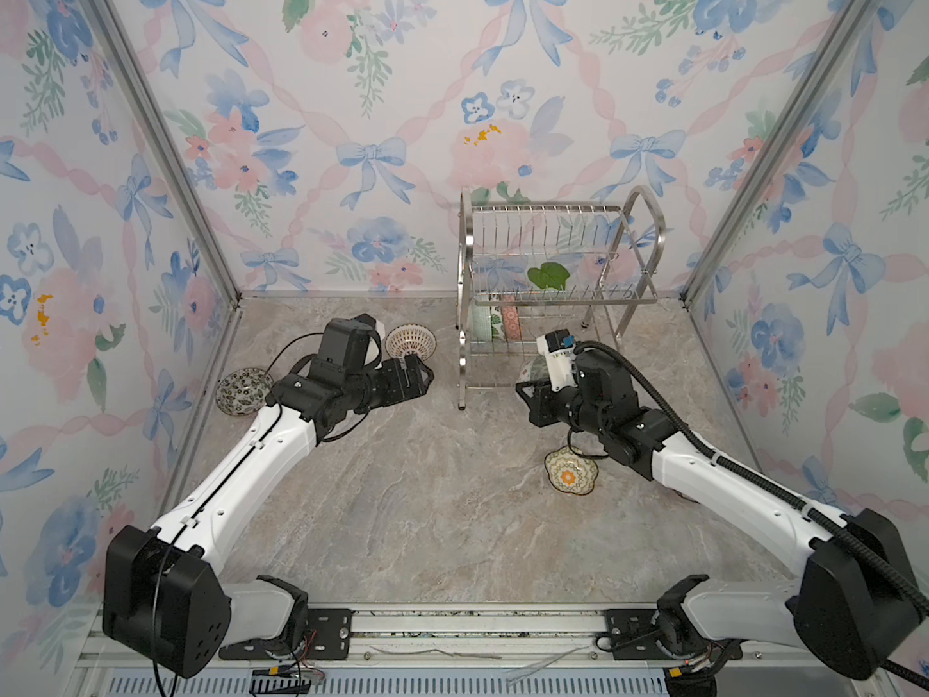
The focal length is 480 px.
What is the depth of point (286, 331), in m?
1.156
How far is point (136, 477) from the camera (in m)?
0.870
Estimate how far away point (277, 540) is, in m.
0.850
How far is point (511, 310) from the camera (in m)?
1.009
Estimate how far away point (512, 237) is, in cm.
114.6
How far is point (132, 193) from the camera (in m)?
0.868
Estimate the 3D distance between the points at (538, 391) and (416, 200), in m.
0.555
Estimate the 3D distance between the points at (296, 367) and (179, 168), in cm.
62.1
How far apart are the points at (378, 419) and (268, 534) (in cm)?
29.5
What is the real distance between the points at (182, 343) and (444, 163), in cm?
68.8
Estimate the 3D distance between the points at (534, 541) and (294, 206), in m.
0.852
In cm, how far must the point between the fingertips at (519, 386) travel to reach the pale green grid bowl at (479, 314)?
23.2
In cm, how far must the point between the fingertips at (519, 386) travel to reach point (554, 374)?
10.6
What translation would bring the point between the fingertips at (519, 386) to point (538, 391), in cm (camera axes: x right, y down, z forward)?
1.0, -0.2, -11.0
